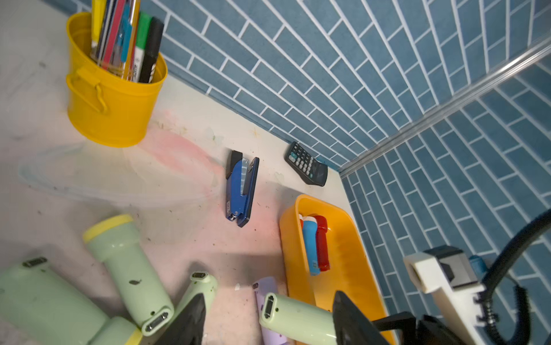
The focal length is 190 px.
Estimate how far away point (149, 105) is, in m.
0.259
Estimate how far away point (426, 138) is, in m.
0.639
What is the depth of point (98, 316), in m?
0.171
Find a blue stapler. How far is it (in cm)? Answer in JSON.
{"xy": [242, 171], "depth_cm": 38.6}
